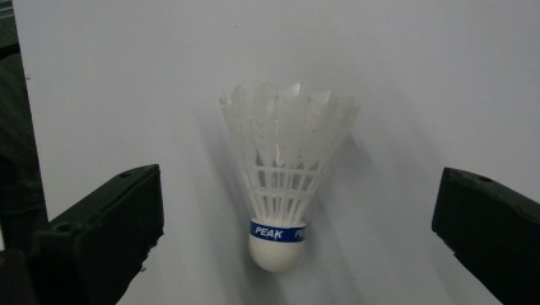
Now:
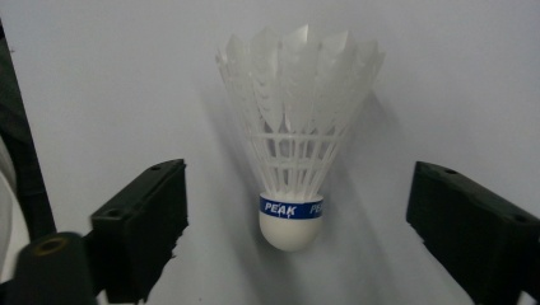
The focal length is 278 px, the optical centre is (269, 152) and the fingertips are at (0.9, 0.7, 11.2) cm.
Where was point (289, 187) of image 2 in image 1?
[277, 214]
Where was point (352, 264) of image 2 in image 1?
[330, 286]
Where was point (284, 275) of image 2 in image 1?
[270, 295]
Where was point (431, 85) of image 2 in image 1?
[399, 132]
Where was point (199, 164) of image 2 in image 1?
[194, 190]
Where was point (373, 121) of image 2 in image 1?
[350, 160]
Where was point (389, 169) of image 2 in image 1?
[362, 202]
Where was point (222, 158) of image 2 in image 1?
[216, 186]
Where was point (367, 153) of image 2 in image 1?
[344, 187]
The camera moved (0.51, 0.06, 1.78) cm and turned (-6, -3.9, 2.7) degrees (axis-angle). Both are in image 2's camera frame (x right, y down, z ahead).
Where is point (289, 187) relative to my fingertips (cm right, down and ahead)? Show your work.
In image 1: (277, 214)
Lens distortion: small
Without the rotation = (277, 214) rotated by (6, 3.9, -2.7) degrees = (298, 183)
Shift in x = 298 - 289 = 9 px, too small to triangulate
Depth by eye ≈ 10.3 cm
Right of the camera = (x - centre x) · depth / focal length = (289 - 269) · 10.3 / 278 = 0.7 cm
Down from the camera = (y - centre y) · depth / focal length = (187 - 152) · 10.3 / 278 = 1.3 cm
Offset = (right, down, depth) - fingertips = (0.7, 1.3, 10.3) - (0.9, 0.7, 11.2) = (-0.2, 0.6, -0.9) cm
Would closing now pinch that exact spot? yes
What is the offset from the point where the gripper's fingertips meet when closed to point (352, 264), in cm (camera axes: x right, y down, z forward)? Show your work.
In image 1: (330, 286)
Lens distortion: small
Without the rotation = (330, 286) rotated by (6, 3.9, -2.7) degrees = (353, 250)
Shift in y = 250 - 264 = -14 px
Pixels from centre = 250 - 152 = 98 px
Depth = (focal length · move down - pixels from centre · move ahead) / shift = (278 · 0.06 - 98 · 1.78) / (-14) = (16.68 - 174.44) / (-14) = -157.76 / (-14) = 11.3 cm
Right of the camera = (x - centre x) · depth / focal length = (352 - 269) · 11.3 / 278 = 3.4 cm
Down from the camera = (y - centre y) · depth / focal length = (264 - 152) · 11.3 / 278 = 4.6 cm
Offset = (right, down, depth) - fingertips = (3.4, 4.6, 11.3) - (0.9, 0.7, 11.2) = (2.5, 3.9, 0.1) cm
Would closing now pinch that exact spot? no
